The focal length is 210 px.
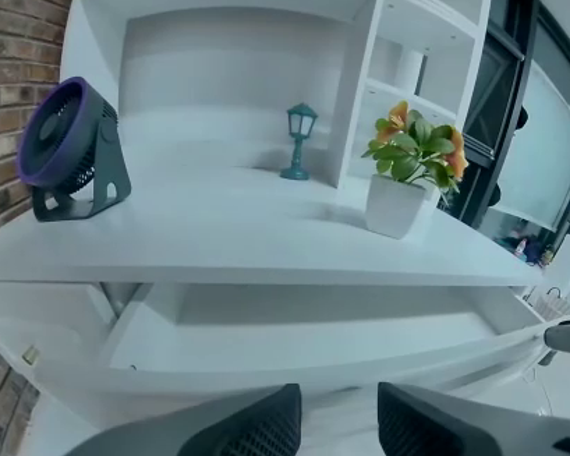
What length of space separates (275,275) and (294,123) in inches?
17.93

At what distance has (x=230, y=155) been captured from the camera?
2.270 ft

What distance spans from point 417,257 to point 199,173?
0.52 m

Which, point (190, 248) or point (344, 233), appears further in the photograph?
point (344, 233)

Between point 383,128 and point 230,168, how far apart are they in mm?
515

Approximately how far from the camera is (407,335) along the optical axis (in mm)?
241

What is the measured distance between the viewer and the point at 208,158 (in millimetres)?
692

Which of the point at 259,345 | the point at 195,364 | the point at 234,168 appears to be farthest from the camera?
the point at 234,168

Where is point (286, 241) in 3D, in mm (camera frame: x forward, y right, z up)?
(205, 1, -13)

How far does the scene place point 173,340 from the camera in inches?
9.09

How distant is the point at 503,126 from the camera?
0.92m

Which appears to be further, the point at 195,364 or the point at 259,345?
the point at 259,345

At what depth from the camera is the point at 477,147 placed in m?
0.98

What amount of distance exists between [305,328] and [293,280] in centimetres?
13.2

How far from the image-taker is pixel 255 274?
0.526 ft

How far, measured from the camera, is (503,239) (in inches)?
55.93

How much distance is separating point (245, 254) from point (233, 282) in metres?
0.03

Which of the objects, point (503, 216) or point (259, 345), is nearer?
point (259, 345)

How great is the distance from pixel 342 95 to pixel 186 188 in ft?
1.48

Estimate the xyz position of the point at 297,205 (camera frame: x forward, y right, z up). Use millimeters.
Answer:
(328, 18, 34)

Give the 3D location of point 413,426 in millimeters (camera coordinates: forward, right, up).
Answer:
(45, 43, -70)

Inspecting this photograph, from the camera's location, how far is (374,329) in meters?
0.25

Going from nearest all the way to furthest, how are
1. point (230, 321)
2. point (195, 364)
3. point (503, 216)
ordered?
point (195, 364), point (230, 321), point (503, 216)
